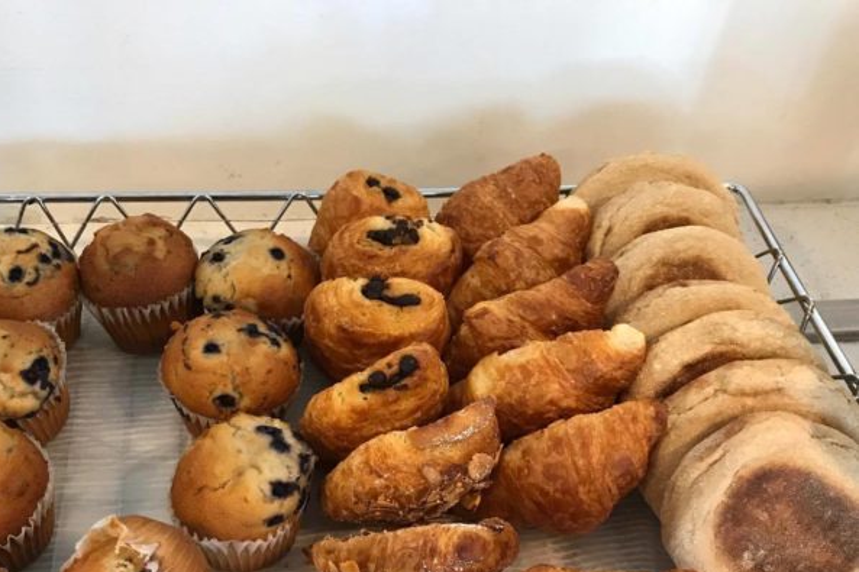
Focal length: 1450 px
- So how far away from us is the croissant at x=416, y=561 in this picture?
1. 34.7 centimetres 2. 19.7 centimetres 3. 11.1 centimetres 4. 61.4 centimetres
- 4
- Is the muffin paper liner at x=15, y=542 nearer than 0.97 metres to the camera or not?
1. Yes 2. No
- 1
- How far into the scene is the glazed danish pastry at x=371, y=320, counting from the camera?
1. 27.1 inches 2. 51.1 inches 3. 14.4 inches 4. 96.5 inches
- 1
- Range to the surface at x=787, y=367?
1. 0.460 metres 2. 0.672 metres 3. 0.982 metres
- 2
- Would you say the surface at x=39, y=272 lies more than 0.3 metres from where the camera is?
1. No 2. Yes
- 2
